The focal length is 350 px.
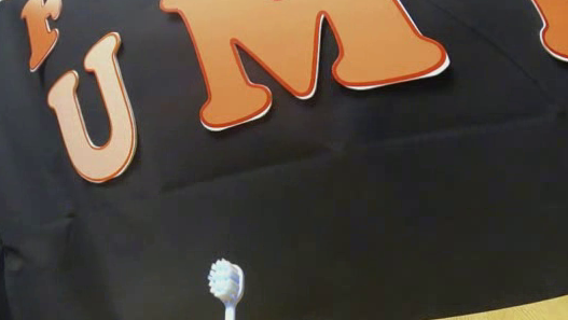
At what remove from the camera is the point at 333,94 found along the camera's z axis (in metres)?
0.460

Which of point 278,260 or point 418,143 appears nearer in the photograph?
point 418,143

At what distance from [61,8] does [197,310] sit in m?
0.879

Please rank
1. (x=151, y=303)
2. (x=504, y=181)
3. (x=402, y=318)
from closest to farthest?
(x=504, y=181)
(x=402, y=318)
(x=151, y=303)

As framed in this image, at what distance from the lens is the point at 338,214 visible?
1.588 feet

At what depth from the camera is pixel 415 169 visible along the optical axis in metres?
0.437

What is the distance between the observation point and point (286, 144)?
496 millimetres

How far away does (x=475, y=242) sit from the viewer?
41.6 centimetres

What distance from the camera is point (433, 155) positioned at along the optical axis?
0.426m

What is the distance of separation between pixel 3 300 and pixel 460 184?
113.6cm

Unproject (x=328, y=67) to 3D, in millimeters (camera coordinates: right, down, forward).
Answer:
(63, -144, 453)

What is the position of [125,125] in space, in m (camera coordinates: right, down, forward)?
(-0.290, -0.085, 0.602)

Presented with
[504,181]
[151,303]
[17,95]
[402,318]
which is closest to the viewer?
[504,181]

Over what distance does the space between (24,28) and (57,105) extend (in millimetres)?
359

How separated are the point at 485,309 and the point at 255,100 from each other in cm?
49.7

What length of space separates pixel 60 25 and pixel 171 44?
1.303 feet

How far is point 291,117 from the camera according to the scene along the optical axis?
1.594ft

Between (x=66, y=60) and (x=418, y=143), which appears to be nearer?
(x=418, y=143)

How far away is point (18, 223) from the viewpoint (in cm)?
72.0

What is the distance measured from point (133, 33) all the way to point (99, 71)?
0.119 metres

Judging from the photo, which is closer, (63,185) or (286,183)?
(286,183)

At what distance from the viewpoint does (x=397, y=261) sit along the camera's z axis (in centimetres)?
46.3

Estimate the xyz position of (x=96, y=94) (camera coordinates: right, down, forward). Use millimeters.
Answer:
(-367, -172, 625)
